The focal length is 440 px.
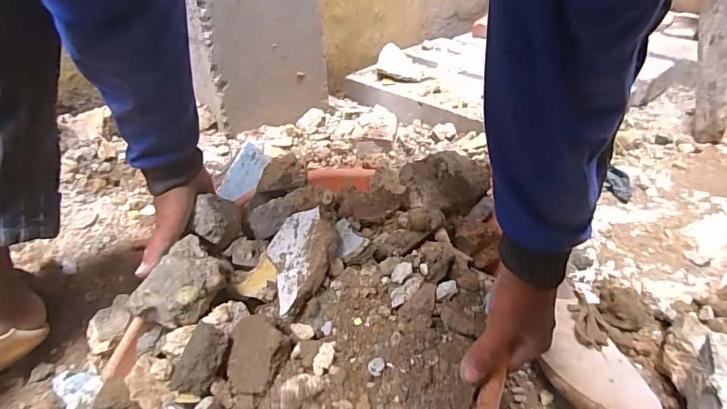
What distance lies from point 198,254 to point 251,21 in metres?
0.475

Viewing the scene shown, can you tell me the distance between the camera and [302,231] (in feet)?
1.434

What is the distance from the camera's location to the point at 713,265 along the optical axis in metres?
0.674

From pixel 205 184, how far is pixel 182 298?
153mm

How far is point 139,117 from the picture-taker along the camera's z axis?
408 millimetres

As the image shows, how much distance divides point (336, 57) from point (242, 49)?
0.438 meters

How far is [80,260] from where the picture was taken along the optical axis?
57.4 cm

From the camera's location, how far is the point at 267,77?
84.2 cm

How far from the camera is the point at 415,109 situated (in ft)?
3.481

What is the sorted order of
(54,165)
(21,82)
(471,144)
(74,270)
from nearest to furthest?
(21,82) < (54,165) < (74,270) < (471,144)

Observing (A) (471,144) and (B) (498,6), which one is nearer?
(B) (498,6)

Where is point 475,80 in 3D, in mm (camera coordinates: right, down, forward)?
(297, -328, 1166)

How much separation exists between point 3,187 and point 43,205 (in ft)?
0.130

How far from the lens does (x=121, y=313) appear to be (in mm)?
528

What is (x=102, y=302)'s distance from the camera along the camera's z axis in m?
0.554

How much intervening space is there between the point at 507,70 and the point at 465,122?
0.725 meters

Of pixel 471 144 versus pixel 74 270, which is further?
pixel 471 144

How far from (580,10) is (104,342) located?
559 millimetres

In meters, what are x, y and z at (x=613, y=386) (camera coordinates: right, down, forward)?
(0.253, 0.185, 0.447)

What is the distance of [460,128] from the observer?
989mm

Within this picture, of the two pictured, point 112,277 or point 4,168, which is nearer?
point 4,168

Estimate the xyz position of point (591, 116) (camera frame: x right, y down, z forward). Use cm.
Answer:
(13.8, -5.3, 26.6)

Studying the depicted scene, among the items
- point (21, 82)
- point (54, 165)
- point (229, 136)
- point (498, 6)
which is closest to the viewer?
point (498, 6)
